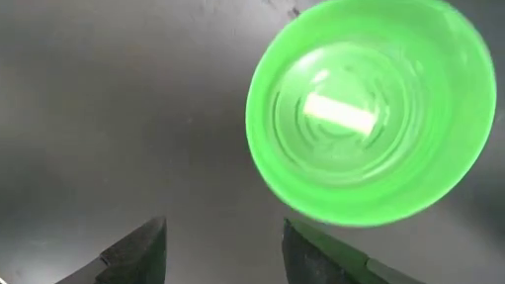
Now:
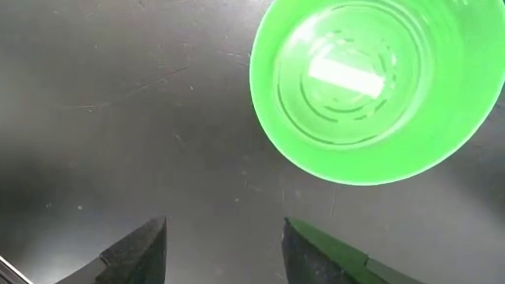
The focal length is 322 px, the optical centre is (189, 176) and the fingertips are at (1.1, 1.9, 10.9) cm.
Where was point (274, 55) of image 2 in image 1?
[272, 87]
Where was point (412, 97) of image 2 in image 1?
[402, 137]
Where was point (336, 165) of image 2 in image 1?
[324, 199]
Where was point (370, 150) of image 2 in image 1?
[357, 187]
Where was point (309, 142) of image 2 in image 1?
[297, 173]
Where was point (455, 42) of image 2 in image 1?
[445, 94]
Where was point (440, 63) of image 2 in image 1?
[429, 109]
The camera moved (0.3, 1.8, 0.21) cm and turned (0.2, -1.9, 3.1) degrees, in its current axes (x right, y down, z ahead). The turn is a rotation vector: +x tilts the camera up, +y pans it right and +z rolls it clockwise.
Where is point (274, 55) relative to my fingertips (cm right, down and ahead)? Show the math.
Same point in image 1: (272, 87)
Lens distortion: small
Corrected for the turn = (272, 87) rotated by (-0.2, 1.9, -3.1) degrees = (278, 83)
Shift in y = 83 − 55 = 28 px
Pixels from centre = 83 − 176 = -93 px
Depth = (focal length × move down − pixels from centre × move ahead) / shift = (322 × 1.8 − (-93) × 0.21) / 28 = (579.6 − (-19.53)) / 28 = 599.13 / 28 = 21.4 cm
Right of the camera = (x − centre x) × depth / focal length = (274 − 189) × 21.4 / 322 = 5.6 cm
Down from the camera = (y − centre y) × depth / focal length = (55 − 176) × 21.4 / 322 = -8.0 cm
From the fingertips = (right, down, depth) − fingertips = (5.6, -8.0, 21.4) − (1.1, 1.9, 10.9) = (4.5, -9.9, 10.5) cm
Would closing now pinch that exact spot? no
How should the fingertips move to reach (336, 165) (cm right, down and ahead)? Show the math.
Same point in image 1: (324, 199)
Lens distortion: small
Corrected for the turn = (324, 199) rotated by (-0.2, 1.9, -3.1) degrees = (338, 193)
Shift in y = 193 − 165 = 28 px
Pixels from centre = 193 − 176 = 17 px
Depth = (focal length × move down − pixels from centre × move ahead) / shift = (322 × 1.8 − 17 × 0.21) / 28 = (579.6 − 3.57) / 28 = 576.03 / 28 = 20.6 cm
Right of the camera = (x − centre x) × depth / focal length = (336 − 189) × 20.6 / 322 = 9.4 cm
Down from the camera = (y − centre y) × depth / focal length = (165 − 176) × 20.6 / 322 = -0.7 cm
From the fingertips = (right, down, depth) − fingertips = (9.4, -0.7, 20.6) − (1.1, 1.9, 10.9) = (8.3, -2.6, 9.7) cm
Would closing now pinch that exact spot? no
